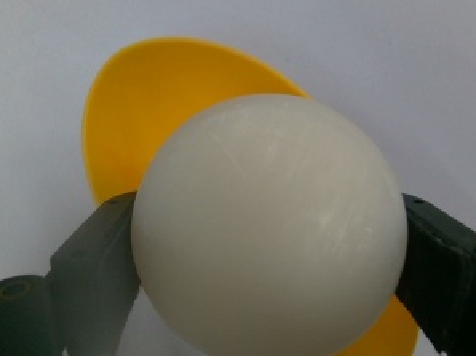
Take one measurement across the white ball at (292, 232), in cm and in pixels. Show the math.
Physical span ≈ 5.8 cm
Edge pixels: (133, 232), (406, 232)
Apparent span = 406 − 133 = 273 px
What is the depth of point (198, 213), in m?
0.067
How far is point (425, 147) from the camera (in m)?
0.159
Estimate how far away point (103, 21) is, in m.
0.172
